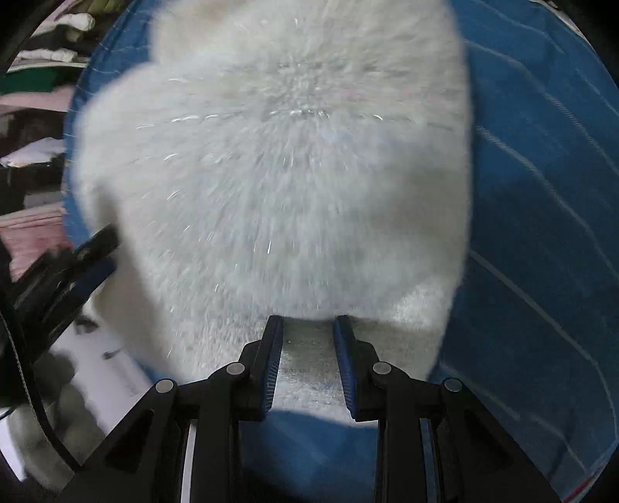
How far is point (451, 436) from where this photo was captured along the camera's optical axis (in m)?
0.046

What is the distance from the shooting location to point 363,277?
0.388 feet

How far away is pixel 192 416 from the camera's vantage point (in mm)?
62

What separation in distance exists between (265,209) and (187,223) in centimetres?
5.5

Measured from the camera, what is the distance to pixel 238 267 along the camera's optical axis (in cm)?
13.4

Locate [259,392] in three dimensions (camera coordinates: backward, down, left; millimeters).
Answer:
(-70, 41, 14)

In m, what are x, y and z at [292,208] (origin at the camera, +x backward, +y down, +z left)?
(-0.118, -0.029, 0.005)

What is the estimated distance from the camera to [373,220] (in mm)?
111

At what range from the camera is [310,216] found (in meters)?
0.117

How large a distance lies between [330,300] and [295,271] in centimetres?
2.4

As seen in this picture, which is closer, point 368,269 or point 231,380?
point 231,380

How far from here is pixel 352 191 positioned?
0.110 metres

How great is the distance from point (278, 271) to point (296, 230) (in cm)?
2.4

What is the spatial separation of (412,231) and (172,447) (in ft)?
0.423

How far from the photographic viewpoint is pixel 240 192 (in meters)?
0.125

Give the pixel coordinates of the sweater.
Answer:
(279, 161)

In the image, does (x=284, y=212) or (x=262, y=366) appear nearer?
(x=262, y=366)
